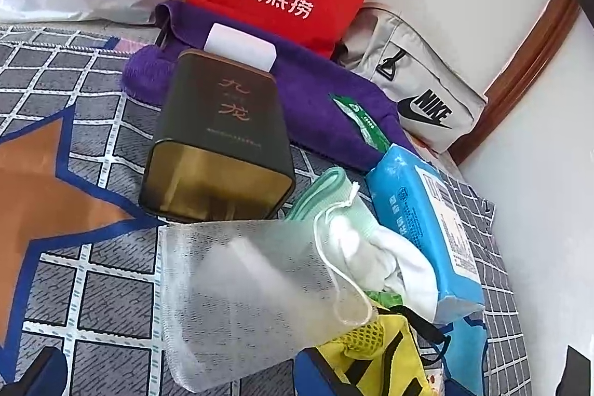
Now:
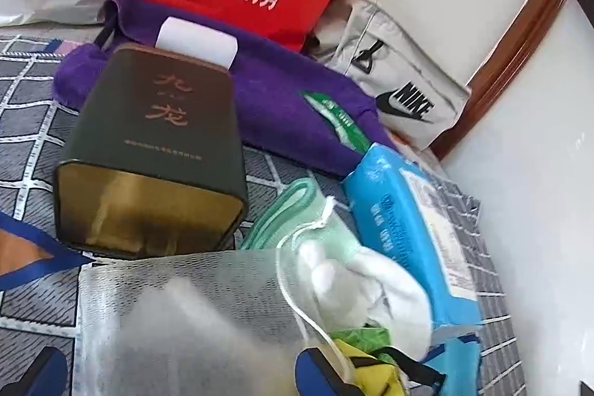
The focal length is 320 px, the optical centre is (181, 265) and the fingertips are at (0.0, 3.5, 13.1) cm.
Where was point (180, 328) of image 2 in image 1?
[241, 277]
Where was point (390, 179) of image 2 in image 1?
[406, 174]
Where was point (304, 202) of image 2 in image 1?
[335, 185]
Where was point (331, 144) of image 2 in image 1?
[356, 143]
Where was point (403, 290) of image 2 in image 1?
[414, 263]
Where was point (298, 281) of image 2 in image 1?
[330, 246]
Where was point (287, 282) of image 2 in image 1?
[322, 246]
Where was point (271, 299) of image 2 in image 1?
[310, 258]
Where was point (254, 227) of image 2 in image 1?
[294, 206]
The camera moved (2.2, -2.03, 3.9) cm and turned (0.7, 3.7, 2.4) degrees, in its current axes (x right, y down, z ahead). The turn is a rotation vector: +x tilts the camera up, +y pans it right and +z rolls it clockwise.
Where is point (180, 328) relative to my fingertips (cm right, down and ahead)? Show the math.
In image 1: (241, 277)
Lens distortion: small
Corrected for the turn = (241, 277) rotated by (-0.7, -3.7, -2.4) degrees = (220, 279)
Shift in y = 279 - 328 = -49 px
Pixels from centre = 279 - 265 = 14 px
Depth = (focal length * move down - pixels from centre * move ahead) / shift = (320 * (-2.03) - 14 * 3.9) / (-49) = (-649.6 - 54.6) / (-49) = -704.2 / (-49) = 14.4 cm
Right of the camera = (x - centre x) * depth / focal length = (180 - 181) * 14.4 / 320 = 0.0 cm
Down from the camera = (y - centre y) * depth / focal length = (328 - 265) * 14.4 / 320 = 2.8 cm
Offset = (right, down, depth) - fingertips = (0.0, 2.8, 14.4) - (0.0, 3.5, 13.1) = (0.0, -0.7, 1.3) cm
Between the fingers? maybe
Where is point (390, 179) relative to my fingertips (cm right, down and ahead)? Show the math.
In image 1: (406, 174)
Lens distortion: too large to triangulate
Depth ~ 20.1 cm
Right of the camera ~ 16.1 cm
Down from the camera ~ -6.6 cm
Offset = (right, down, depth) - fingertips = (16.1, -6.6, 20.1) - (0.0, 3.5, 13.1) = (16.1, -10.1, 7.0) cm
Between the fingers? no
